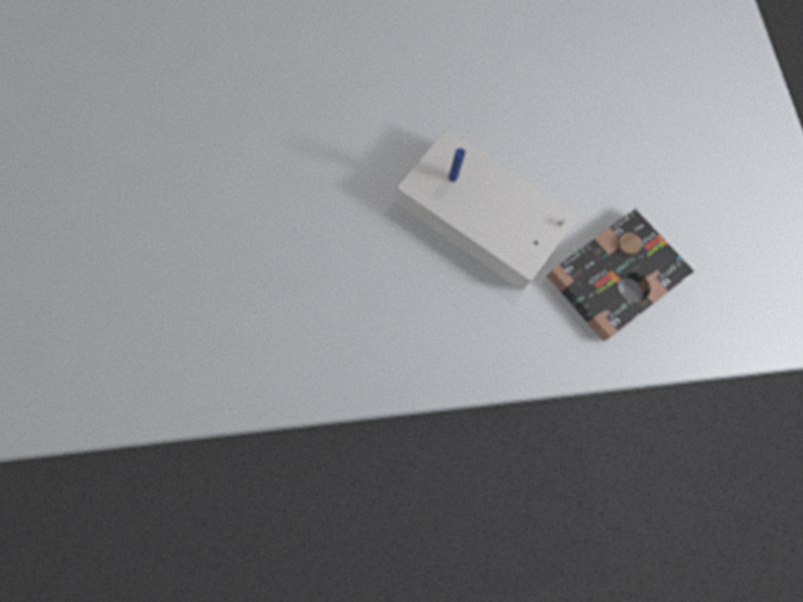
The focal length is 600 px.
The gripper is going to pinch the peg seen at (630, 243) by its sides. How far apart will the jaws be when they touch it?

approx. 2.3 centimetres

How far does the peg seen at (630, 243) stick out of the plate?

approx. 0.7 centimetres

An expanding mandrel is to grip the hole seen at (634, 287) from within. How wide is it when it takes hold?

approx. 3.4 centimetres

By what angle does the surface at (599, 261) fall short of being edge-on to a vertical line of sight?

approx. 90°

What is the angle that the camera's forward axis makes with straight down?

approx. 16°

